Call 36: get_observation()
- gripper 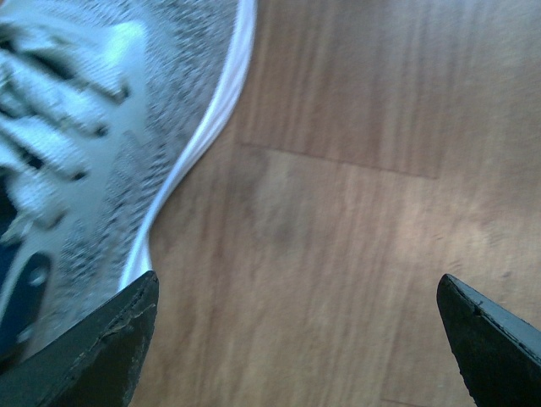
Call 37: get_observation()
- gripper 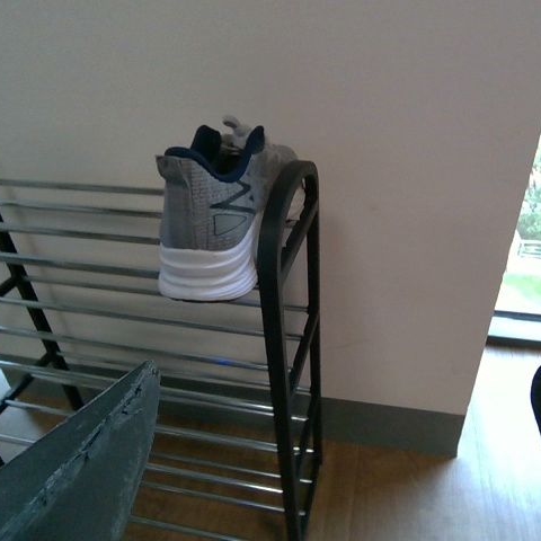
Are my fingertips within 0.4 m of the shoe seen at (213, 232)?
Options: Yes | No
Yes
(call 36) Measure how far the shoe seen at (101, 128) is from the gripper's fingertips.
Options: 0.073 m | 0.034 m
0.073 m
